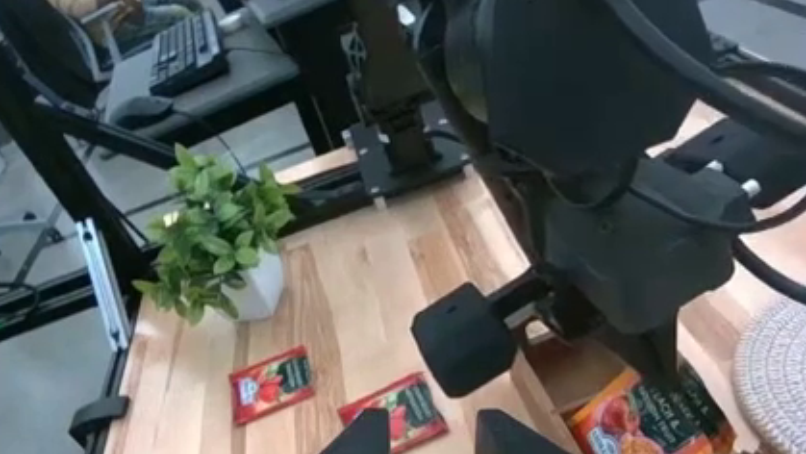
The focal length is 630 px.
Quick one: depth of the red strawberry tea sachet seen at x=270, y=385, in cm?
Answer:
Roughly 55.6 cm.
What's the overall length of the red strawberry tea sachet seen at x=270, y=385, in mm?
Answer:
Somewhere around 76 mm.
